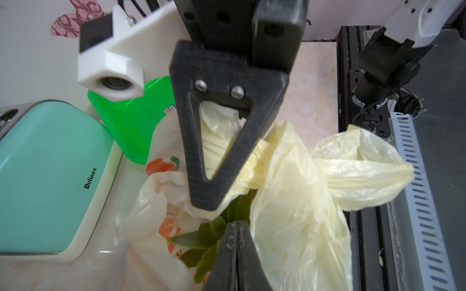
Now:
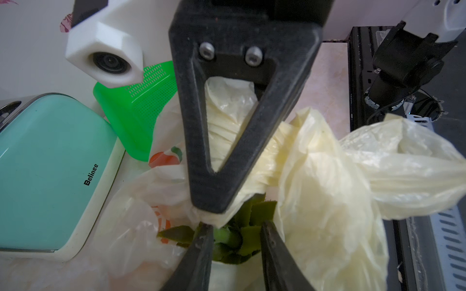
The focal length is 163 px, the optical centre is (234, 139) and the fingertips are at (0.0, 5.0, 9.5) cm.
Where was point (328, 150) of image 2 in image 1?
[296, 160]
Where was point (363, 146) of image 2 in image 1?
[328, 153]
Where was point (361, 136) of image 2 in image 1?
[327, 144]
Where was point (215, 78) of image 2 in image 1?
[208, 102]
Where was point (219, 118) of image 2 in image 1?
[211, 136]
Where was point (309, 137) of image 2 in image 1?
[282, 151]
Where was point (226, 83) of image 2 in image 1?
[216, 109]
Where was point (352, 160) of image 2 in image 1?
[315, 167]
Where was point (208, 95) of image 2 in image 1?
[202, 116]
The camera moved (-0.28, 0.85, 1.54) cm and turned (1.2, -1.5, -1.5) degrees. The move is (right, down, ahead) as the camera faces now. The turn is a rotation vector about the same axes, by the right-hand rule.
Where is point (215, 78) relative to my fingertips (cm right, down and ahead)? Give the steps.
Same point in image 1: (208, 102)
Lens distortion: small
Without the rotation = (208, 102) rotated by (-1.2, 1.5, 1.5) degrees = (213, 105)
Shift in y = 105 - 78 = 27 px
Pixels from centre = 105 - 139 = -34 px
Depth = (focal length * move down - pixels from centre * move ahead) / shift = (163 * 0.85 - (-34) * 1.54) / 27 = (138.55 - (-52.36)) / 27 = 190.91 / 27 = 7.1 cm
Right of the camera = (x - centre x) * depth / focal length = (215 - 234) * 7.1 / 163 = -0.8 cm
Down from the camera = (y - centre y) * depth / focal length = (78 - 139) * 7.1 / 163 = -2.7 cm
From the fingertips = (right, down, depth) - fingertips = (-0.8, -2.7, 7.1) - (0.0, 5.0, 9.5) = (-0.8, -7.7, -2.4) cm
Between the fingers? no
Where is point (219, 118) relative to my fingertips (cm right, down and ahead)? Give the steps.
Same point in image 1: (211, 136)
Lens distortion: small
Without the rotation = (211, 136) rotated by (-1.2, 1.5, 1.5) degrees = (215, 139)
Shift in y = 139 - 118 = 21 px
Pixels from centre = 139 - 139 = 0 px
Depth = (focal length * move down - pixels from centre * move ahead) / shift = (163 * 0.85 - 0 * 1.54) / 21 = (138.55 - 0) / 21 = 138.55 / 21 = 6.6 cm
Right of the camera = (x - centre x) * depth / focal length = (219 - 234) * 6.6 / 163 = -0.6 cm
Down from the camera = (y - centre y) * depth / focal length = (118 - 139) * 6.6 / 163 = -0.9 cm
From the fingertips = (right, down, depth) - fingertips = (-0.6, -0.9, 6.6) - (0.0, 5.0, 9.5) = (-0.6, -5.9, -2.9) cm
Between the fingers? no
